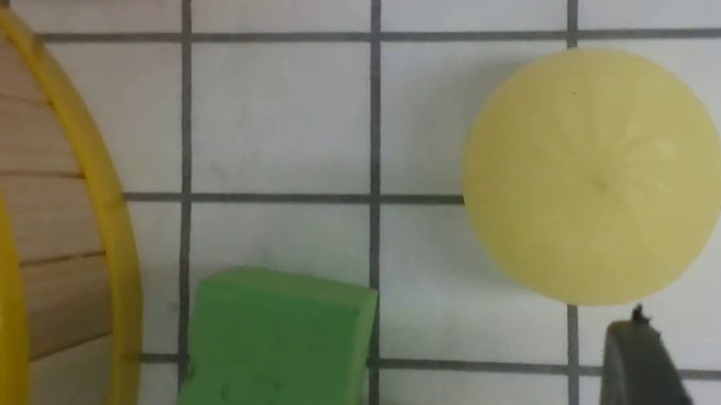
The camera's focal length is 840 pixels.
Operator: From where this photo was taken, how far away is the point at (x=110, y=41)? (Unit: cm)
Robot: 22.0
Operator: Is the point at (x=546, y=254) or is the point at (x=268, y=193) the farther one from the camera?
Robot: point at (x=268, y=193)
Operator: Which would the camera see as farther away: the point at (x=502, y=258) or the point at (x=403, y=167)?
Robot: point at (x=403, y=167)
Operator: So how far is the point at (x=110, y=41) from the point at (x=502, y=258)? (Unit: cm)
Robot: 11.6
